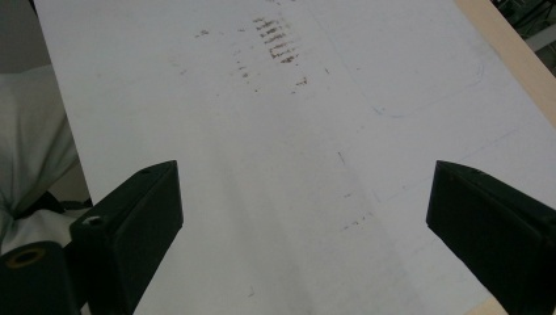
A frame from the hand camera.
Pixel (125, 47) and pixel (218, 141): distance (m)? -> 0.153m.
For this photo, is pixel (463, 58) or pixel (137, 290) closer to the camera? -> Pixel (137, 290).
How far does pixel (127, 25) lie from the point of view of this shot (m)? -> 0.325m.
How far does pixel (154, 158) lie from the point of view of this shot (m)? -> 0.279m.
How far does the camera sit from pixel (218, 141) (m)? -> 0.292m.
